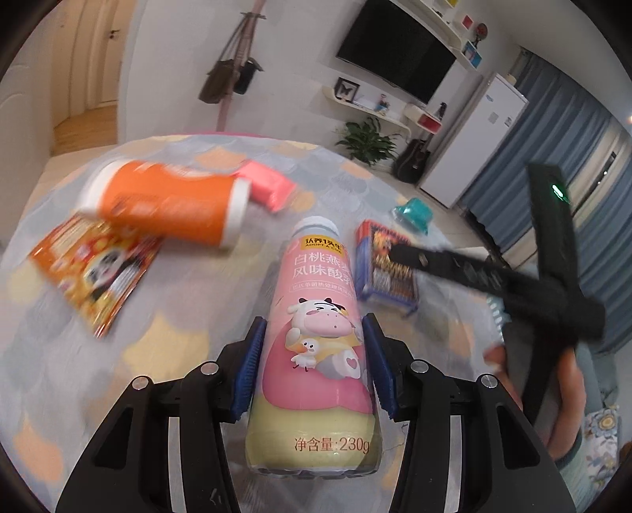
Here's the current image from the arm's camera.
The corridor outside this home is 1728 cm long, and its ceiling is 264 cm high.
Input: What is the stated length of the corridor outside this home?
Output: 1728 cm
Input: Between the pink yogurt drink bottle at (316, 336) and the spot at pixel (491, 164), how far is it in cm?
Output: Approximately 293.3 centimeters.
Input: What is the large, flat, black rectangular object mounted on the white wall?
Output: It is a television.
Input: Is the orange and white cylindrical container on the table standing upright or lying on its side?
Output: Lying on its side
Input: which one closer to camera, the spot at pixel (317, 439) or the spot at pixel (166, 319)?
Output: That's the spot at pixel (317, 439).
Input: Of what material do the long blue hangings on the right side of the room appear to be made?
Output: Fabric
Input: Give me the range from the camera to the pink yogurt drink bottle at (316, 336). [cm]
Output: 10.0 centimeters or so.
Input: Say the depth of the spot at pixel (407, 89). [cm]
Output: The spot at pixel (407, 89) sits about 150.7 centimeters away.
